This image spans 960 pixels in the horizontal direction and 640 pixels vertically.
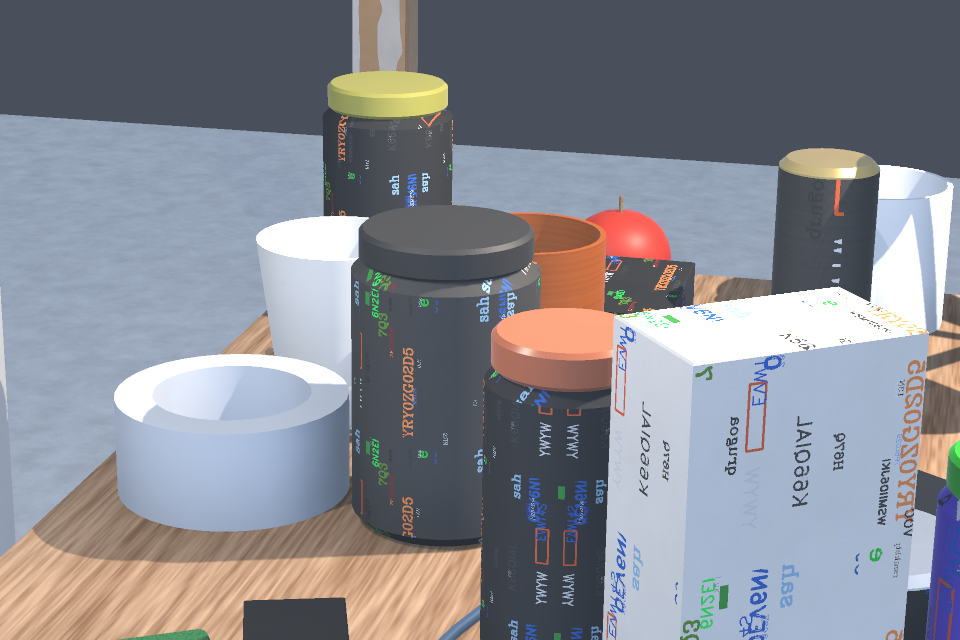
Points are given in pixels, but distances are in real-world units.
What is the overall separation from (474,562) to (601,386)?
19.4 cm

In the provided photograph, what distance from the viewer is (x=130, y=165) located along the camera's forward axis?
5.470 meters

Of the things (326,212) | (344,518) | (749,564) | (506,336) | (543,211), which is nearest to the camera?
(749,564)

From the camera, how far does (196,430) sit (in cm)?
95.6

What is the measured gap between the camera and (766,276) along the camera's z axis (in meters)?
4.598

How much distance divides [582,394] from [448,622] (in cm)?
15.8

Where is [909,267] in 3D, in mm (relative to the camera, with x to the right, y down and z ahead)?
(252, -31, 1232)

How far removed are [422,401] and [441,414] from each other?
0.034 feet

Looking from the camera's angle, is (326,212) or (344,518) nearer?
(344,518)

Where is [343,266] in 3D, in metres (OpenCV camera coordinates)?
(-0.068, -0.027, 1.051)

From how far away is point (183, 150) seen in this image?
5636 mm

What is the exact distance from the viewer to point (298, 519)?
0.978 m

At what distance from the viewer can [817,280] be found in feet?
3.618

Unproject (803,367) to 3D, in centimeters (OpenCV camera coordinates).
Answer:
(10.7, 1.6, 69.6)

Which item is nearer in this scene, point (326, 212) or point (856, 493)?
point (856, 493)

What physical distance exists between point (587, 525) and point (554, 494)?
0.70 inches

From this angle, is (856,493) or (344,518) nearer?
(856,493)

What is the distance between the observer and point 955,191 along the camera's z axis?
5.330 meters

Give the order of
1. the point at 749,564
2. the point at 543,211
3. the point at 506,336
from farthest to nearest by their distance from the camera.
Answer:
1. the point at 543,211
2. the point at 506,336
3. the point at 749,564

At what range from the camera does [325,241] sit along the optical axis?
3.700 ft

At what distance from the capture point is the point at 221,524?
3.167ft

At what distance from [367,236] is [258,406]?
15.3 centimetres

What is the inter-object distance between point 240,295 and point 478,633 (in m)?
3.583
